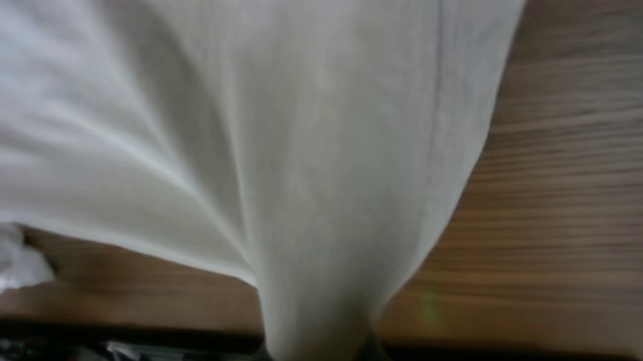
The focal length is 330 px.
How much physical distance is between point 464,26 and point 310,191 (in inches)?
3.61

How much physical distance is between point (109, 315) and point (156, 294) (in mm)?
118

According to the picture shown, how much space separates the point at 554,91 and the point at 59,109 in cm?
22.2

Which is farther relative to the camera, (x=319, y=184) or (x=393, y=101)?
(x=319, y=184)

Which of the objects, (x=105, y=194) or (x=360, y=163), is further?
(x=105, y=194)

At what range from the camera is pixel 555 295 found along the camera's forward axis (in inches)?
7.98

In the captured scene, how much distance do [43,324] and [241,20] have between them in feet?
1.72

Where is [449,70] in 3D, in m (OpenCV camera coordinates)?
(0.048, -0.040, 0.119)

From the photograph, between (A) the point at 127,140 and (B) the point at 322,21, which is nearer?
(B) the point at 322,21

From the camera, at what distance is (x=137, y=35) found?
0.13m

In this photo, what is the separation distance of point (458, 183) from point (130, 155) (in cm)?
17.0

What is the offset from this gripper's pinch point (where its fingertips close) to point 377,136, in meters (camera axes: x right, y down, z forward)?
(0.025, -0.053, 0.045)

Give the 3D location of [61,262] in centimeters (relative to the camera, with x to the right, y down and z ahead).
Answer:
(-23.5, 7.6, 29.5)

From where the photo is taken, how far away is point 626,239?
0.528ft

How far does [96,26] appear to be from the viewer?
5.06 inches

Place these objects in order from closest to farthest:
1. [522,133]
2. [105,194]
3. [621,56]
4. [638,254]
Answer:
[621,56], [522,133], [638,254], [105,194]

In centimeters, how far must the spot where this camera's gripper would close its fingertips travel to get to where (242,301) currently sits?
21.1

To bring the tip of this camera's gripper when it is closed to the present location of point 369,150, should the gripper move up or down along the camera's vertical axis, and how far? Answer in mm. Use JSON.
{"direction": "up", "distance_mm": 47}

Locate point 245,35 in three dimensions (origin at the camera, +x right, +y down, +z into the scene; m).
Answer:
(-0.027, -0.054, 0.121)

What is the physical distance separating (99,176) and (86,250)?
114 mm

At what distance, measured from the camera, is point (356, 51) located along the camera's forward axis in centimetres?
11.8

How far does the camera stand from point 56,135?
177 mm

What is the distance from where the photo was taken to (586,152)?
0.13m

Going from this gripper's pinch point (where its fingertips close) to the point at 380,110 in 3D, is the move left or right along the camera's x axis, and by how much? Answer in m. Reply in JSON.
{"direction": "right", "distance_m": 0.025}

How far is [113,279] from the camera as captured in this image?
0.982ft

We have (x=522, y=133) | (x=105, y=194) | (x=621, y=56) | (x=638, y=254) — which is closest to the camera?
(x=621, y=56)

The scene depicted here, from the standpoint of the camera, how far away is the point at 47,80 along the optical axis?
0.501 ft
